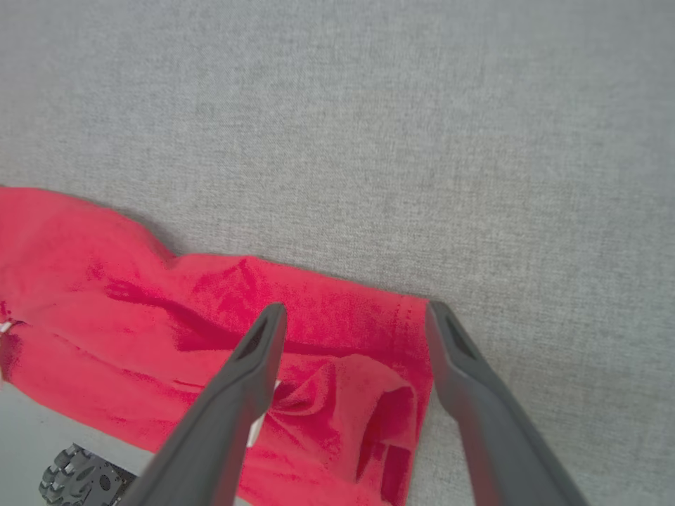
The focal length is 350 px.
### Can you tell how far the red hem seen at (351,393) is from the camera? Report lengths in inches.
4.6in

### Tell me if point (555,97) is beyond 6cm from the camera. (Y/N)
Y

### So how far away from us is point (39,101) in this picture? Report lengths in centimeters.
22.8cm

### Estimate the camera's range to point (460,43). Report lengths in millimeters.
136mm

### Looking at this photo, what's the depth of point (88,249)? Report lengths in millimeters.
186mm

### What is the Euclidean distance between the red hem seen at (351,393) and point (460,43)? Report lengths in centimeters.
13.8cm

